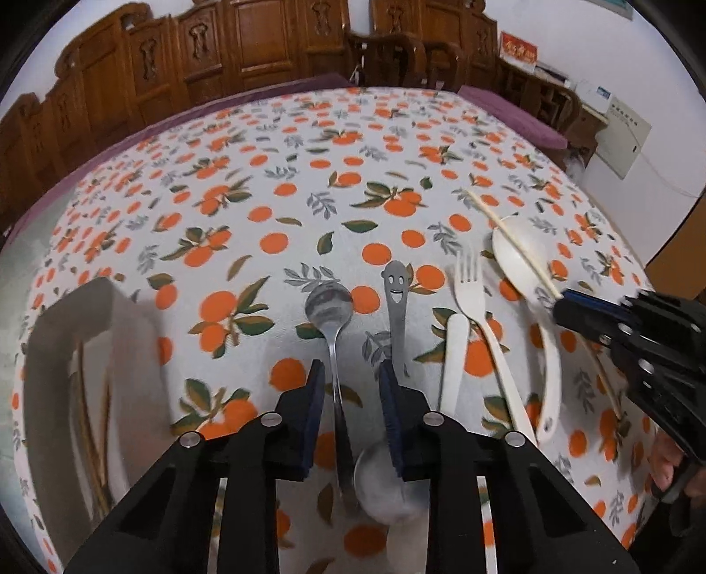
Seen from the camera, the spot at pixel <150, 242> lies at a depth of 19.9 cm.
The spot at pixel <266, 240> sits 19.7 cm from the camera.
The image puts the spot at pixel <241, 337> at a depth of 15.9 cm.
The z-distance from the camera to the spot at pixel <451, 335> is 15.7 cm.
